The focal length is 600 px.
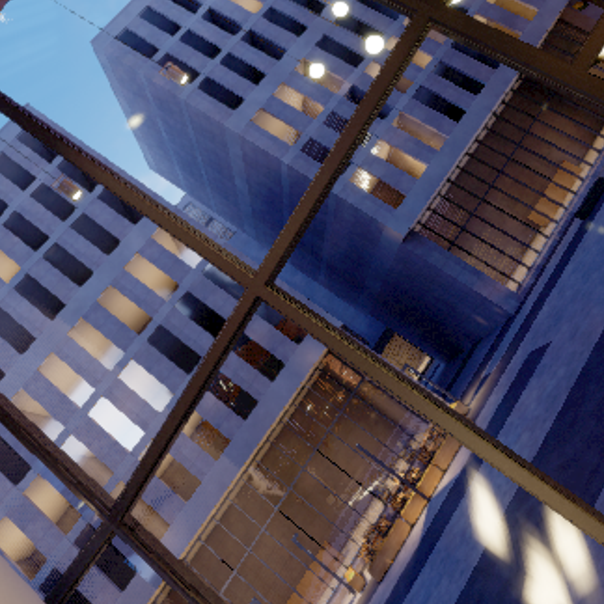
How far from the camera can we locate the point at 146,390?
32572mm

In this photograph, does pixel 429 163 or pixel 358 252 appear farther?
pixel 358 252

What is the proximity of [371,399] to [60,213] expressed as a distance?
20.2 metres

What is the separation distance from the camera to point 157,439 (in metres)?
4.68

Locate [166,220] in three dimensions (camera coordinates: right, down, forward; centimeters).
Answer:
(-105, -64, 445)

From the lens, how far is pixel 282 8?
32.6 m

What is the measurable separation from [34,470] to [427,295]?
2122cm

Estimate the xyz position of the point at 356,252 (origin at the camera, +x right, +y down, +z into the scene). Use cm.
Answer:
(301, -305, 3469)

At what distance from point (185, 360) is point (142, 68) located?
17.1 m

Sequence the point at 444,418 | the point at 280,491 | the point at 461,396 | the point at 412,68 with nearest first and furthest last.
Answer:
the point at 444,418
the point at 461,396
the point at 412,68
the point at 280,491

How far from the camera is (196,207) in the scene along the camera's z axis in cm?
5815

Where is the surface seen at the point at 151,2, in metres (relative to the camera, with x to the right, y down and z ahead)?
(-8.99, -17.92, 32.63)

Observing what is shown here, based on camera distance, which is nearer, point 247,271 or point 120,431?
point 247,271

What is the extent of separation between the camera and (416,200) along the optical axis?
29526mm

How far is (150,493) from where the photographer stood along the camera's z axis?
1021 inches

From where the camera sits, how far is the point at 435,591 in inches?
622

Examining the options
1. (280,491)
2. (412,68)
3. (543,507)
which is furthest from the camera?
(280,491)

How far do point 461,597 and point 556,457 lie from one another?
11.5ft

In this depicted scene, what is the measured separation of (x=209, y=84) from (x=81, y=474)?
101 ft

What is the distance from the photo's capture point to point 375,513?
30100 millimetres

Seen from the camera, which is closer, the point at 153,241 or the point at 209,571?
the point at 153,241

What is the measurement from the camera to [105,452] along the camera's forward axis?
26291 mm

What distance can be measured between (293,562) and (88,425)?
43.3 ft
